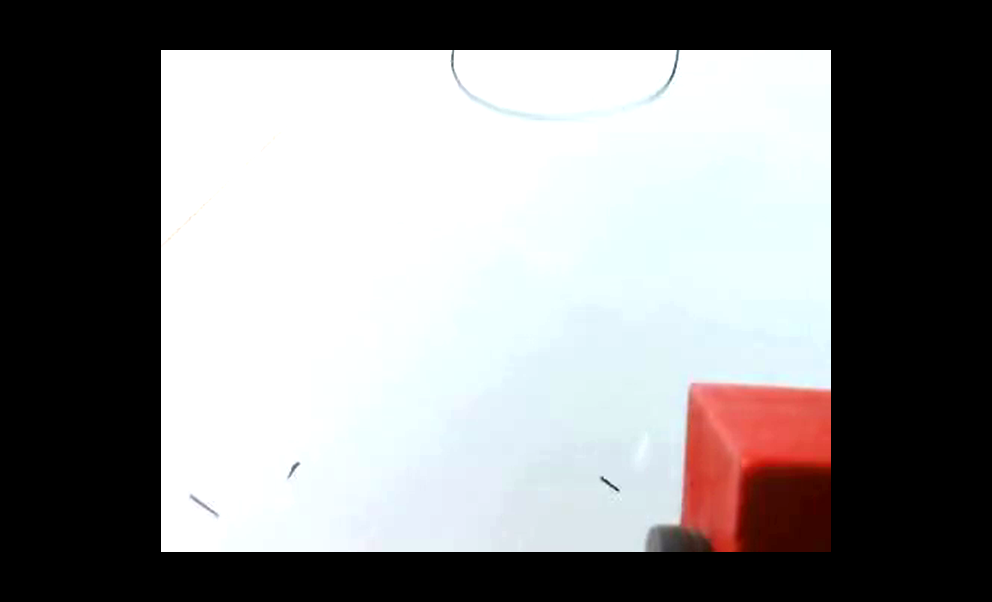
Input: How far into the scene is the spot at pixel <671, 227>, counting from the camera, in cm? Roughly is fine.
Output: 47 centimetres
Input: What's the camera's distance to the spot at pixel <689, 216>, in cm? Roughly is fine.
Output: 47 centimetres
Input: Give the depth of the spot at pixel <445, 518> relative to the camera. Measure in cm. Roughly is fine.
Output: 41 centimetres
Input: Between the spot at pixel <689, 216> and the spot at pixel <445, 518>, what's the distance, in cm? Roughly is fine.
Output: 20 centimetres
